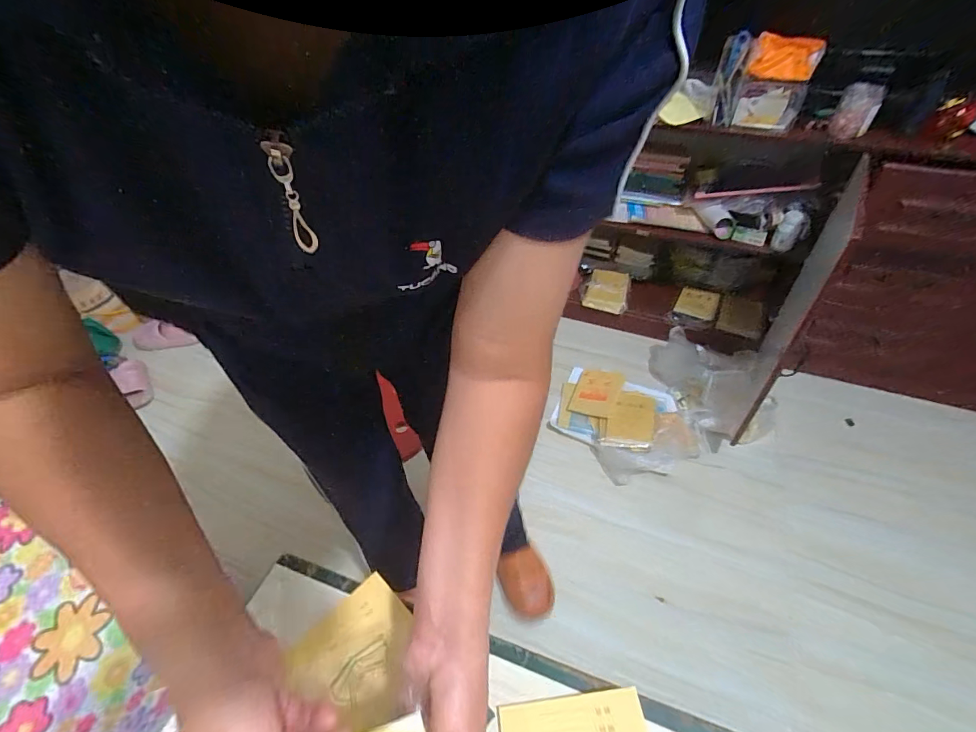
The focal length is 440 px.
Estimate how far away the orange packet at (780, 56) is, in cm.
109.7
